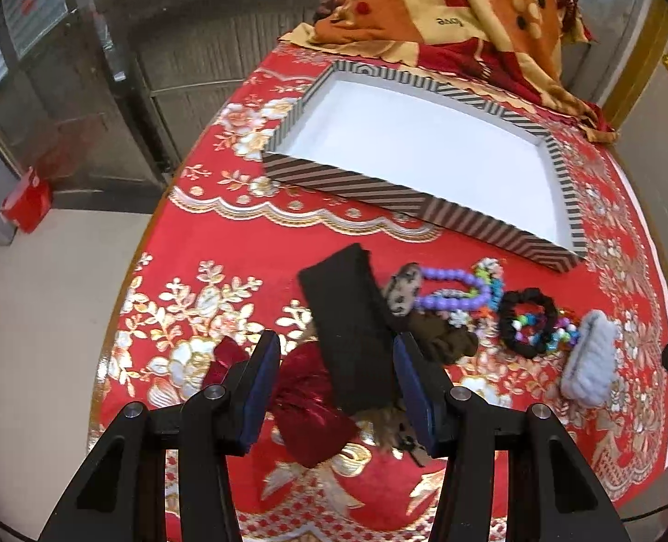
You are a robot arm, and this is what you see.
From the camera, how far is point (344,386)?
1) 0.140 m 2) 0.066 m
1)
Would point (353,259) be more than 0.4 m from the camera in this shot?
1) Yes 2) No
2)
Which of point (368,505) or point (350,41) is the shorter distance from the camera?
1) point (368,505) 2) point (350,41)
1)
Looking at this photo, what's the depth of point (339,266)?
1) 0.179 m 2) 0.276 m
1)
